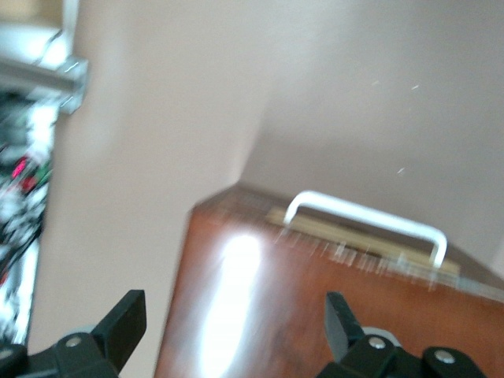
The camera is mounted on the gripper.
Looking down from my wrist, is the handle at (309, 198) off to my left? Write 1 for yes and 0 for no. 0
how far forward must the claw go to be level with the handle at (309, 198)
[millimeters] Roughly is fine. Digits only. 174
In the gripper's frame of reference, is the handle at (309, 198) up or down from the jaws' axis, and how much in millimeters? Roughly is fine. 40 up
